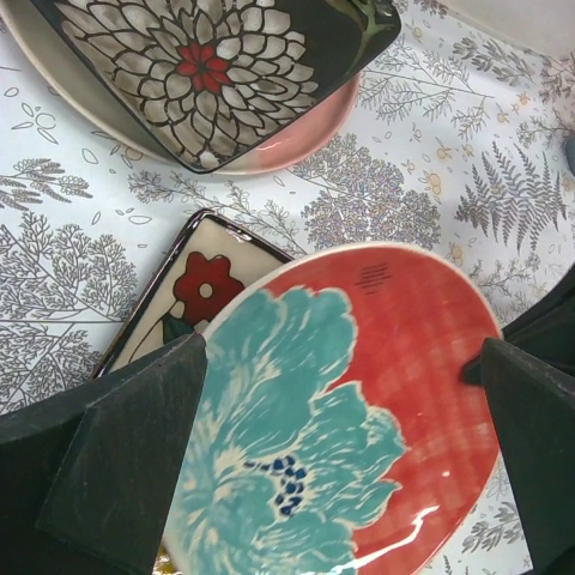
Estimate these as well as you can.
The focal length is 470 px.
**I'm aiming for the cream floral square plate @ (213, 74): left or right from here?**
left

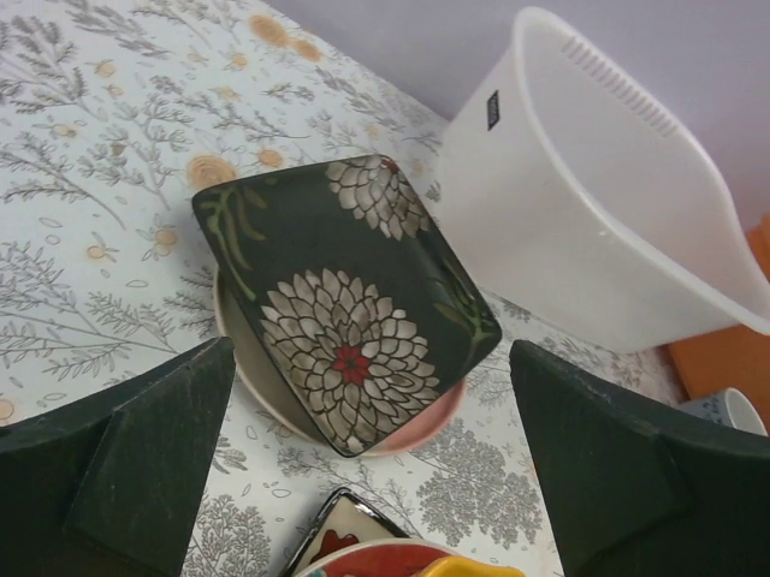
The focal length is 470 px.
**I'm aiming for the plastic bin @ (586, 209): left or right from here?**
right

